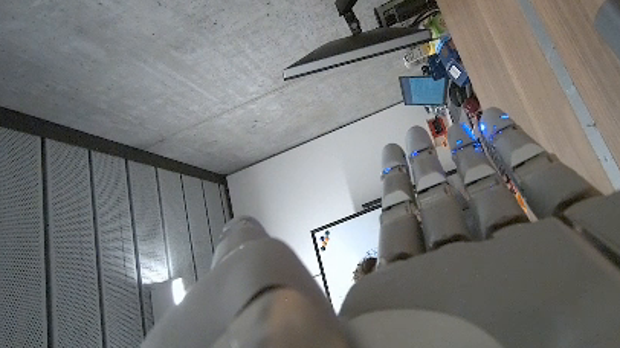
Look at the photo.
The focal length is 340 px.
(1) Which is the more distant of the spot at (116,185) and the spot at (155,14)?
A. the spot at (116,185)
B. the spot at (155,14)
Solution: A. the spot at (116,185)
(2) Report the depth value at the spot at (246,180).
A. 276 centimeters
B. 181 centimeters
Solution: A. 276 centimeters
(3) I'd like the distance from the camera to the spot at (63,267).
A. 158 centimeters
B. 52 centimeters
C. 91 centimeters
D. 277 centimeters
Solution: A. 158 centimeters
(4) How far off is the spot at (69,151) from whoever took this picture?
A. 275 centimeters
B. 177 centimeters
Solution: B. 177 centimeters
